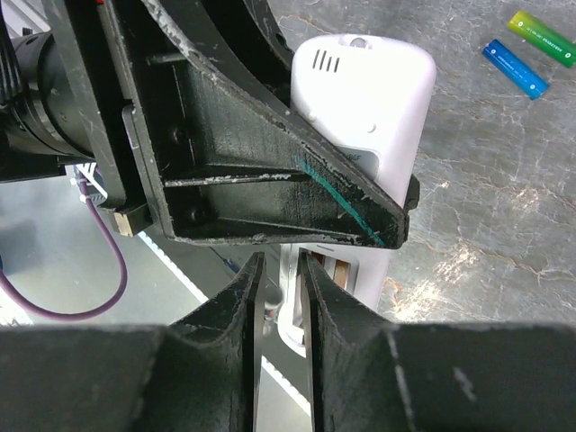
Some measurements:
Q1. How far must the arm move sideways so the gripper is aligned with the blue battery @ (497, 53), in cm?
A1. 12.9 centimeters to the right

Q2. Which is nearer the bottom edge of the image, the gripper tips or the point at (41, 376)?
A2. the point at (41, 376)

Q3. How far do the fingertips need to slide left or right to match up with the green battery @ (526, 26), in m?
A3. 0.140 meters to the right

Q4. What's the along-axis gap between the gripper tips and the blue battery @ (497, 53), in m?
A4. approx. 0.123 meters

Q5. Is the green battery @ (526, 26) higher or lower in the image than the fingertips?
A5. higher

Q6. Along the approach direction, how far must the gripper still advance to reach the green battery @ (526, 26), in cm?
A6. approx. 12.6 centimeters

